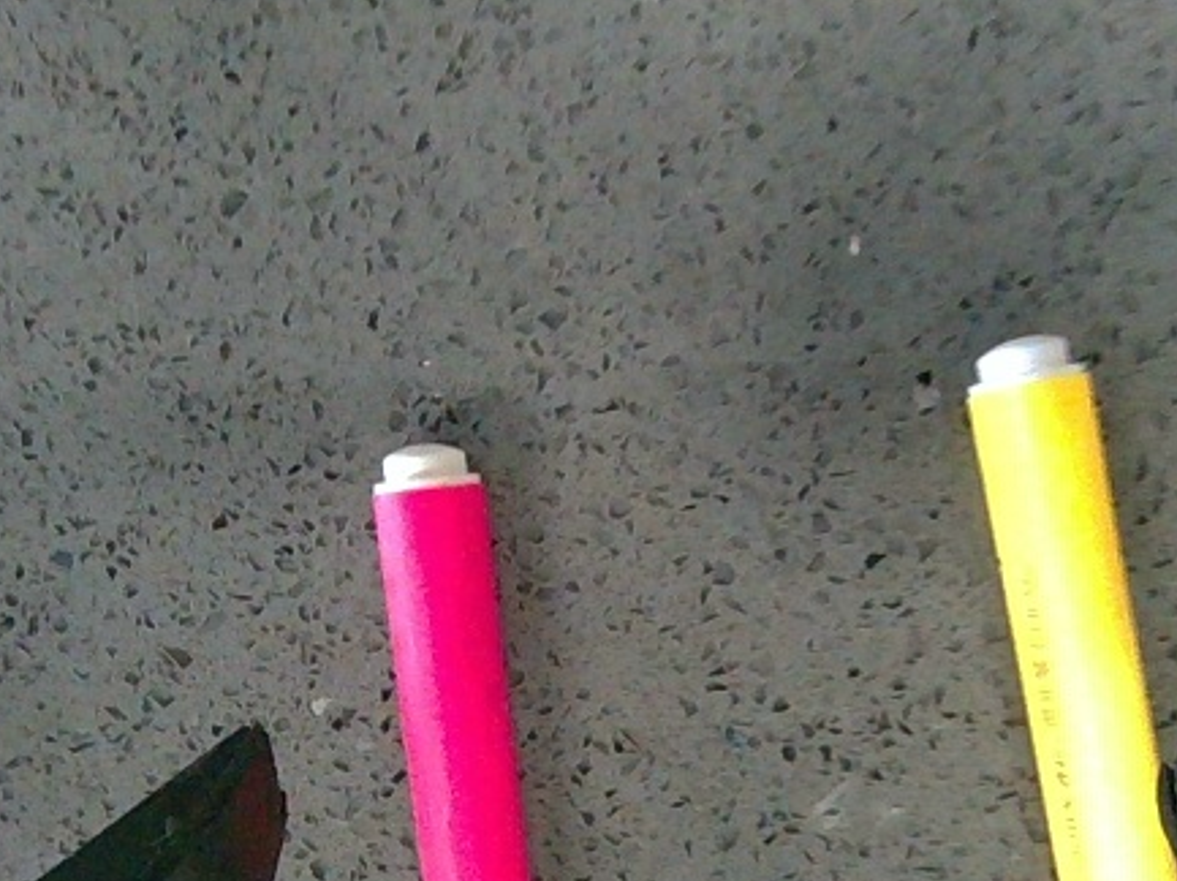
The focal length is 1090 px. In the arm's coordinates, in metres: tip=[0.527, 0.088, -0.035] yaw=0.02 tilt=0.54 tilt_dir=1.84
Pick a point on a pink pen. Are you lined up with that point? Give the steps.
Pink pen: at (430, 501)
Going straight down, the gripper lands at: (726, 679)
Offset right in the image ~ -0.041 m
Offset up in the image ~ 0.025 m
Image right, in the arm's axes = (cos(yaw), sin(yaw)) = (cos(0.02), sin(0.02)) = (1.000, 0.020)
Image up, in the arm's axes = (-sin(yaw), cos(yaw)) = (-0.020, 1.000)
Move = offset right * image right + offset up * image up = -0.041 * (1.000, 0.020) + 0.025 * (-0.020, 1.000) = (-0.042, 0.024) m
Target = tip + move = (0.527, 0.088) + (-0.042, 0.024) = (0.485, 0.112) m
Length of the move = sqrt((-0.042)**2 + 0.024**2) = 0.048 m
Lined up (within 0.02 m)? 0.048 >= 0.02, so no
